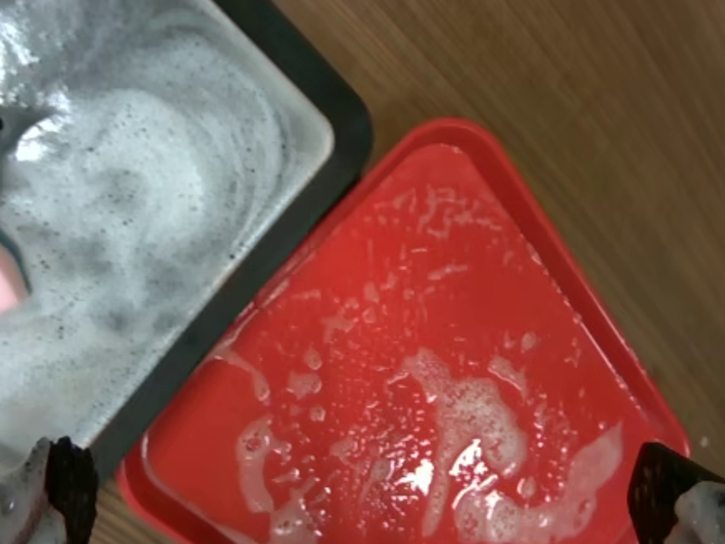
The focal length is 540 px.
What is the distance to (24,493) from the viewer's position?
7.5 centimetres

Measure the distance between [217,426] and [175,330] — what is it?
6.3 centimetres

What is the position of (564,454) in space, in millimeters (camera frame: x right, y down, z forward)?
(159, 144, 421)

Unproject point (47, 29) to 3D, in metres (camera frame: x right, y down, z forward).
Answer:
(-0.146, -0.112, 0.249)

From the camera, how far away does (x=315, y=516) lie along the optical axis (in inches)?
13.42

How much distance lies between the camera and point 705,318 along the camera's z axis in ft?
1.541

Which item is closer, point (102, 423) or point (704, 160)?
point (102, 423)

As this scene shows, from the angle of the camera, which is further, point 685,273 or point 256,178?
point 685,273

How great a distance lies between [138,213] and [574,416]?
1.136 feet

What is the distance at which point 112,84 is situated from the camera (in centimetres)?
26.3

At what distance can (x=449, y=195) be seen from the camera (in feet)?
1.134

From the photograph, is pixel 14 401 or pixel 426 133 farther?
pixel 426 133

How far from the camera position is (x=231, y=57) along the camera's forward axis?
282 millimetres

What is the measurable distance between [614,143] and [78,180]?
35.5 cm

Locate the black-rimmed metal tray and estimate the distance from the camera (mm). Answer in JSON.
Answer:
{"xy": [326, 132], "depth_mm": 303}

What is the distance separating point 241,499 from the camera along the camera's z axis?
31.9 cm

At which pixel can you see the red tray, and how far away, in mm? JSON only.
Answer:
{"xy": [627, 396], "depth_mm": 440}

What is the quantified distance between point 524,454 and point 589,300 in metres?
0.126

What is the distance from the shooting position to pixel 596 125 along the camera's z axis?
0.389 metres
